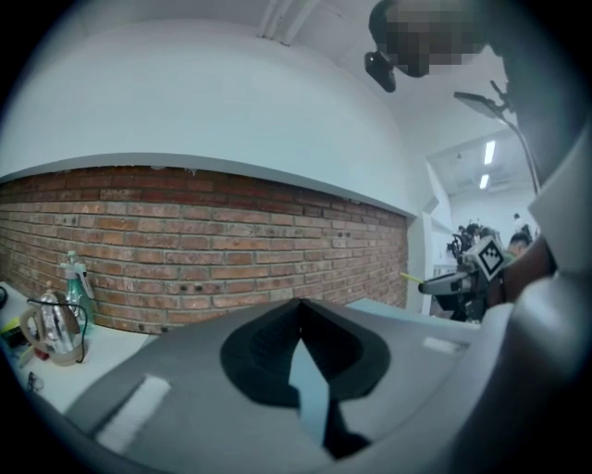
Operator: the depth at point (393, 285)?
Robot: ~111.3 cm
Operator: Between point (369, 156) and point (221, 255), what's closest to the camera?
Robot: Point (221, 255)
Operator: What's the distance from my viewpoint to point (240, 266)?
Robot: ~53.0 cm
